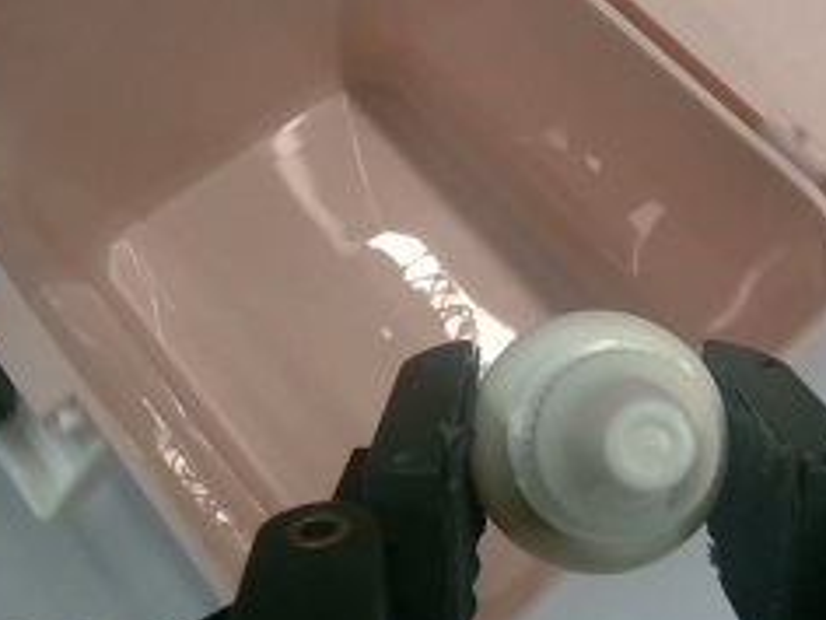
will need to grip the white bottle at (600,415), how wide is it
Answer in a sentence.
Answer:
Width-wise, the white bottle at (600,415) comes in at 28 mm.
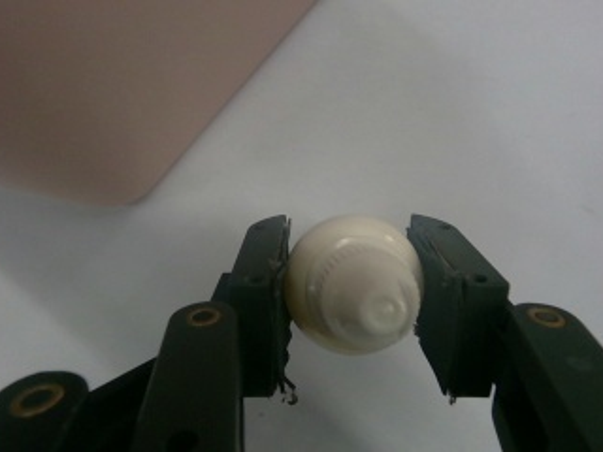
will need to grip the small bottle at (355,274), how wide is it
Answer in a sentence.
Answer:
Width-wise, the small bottle at (355,274) comes in at 27 mm.
